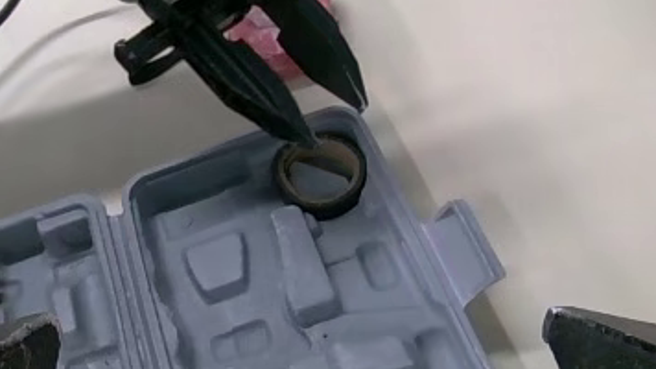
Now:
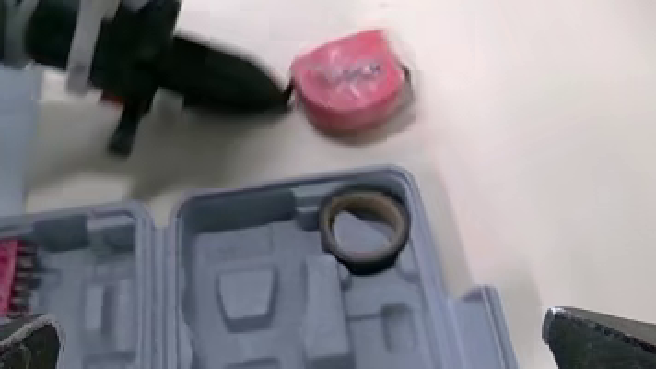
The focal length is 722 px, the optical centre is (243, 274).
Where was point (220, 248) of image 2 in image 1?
[180, 223]
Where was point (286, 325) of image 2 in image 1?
[265, 285]
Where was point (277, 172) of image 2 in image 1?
[221, 137]
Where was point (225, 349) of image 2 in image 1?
[208, 322]
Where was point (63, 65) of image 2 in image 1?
moved
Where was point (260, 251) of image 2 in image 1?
[222, 218]
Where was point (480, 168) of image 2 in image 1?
[420, 95]
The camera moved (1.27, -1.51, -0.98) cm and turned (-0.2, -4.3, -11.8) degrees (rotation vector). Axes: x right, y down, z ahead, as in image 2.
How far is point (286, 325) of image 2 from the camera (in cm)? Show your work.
Same point in image 1: (265, 285)
Lens distortion: small
Corrected for the turn = (265, 285) rotated by (0.2, 4.3, 11.8) degrees = (317, 292)
Disparity in y = 292 - 325 = -33 px
Pixels from centre = 292 - 274 = 18 px
Depth = (focal length · move down - pixels from centre · move ahead) / disparity = (722 · (-1.51) - 18 · (-0.98)) / (-33) = (-1090.22 - (-17.64)) / (-33) = -1072.58 / (-33) = 32.5 cm
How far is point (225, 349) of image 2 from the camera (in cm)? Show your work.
Same point in image 1: (208, 322)
Lens distortion: small
Corrected for the turn = (208, 322) rotated by (0.2, 4.3, 11.8) degrees = (253, 317)
Disparity in y = 317 - 349 = -32 px
Pixels from centre = 317 - 274 = 43 px
Depth = (focal length · move down - pixels from centre · move ahead) / disparity = (722 · (-1.51) - 43 · (-0.98)) / (-32) = (-1090.22 - (-42.14)) / (-32) = -1048.08 / (-32) = 32.8 cm
